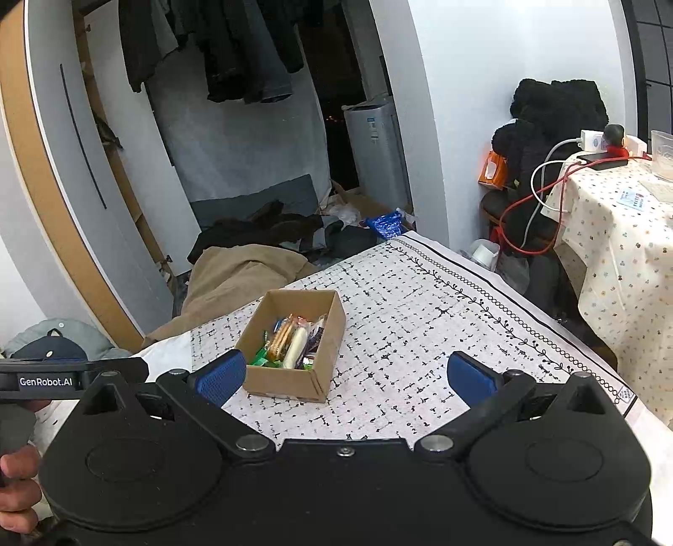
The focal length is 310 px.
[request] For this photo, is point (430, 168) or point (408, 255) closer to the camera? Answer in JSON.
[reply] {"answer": "point (408, 255)"}
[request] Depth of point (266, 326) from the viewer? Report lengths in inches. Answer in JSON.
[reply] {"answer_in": 23.7}
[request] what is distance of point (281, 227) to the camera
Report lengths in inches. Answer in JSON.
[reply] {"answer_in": 67.0}
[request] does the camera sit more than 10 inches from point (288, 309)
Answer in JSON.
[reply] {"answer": true}
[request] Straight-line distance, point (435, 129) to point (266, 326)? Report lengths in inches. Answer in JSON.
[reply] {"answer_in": 31.8}
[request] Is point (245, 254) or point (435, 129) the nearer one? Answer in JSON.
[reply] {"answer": "point (435, 129)"}
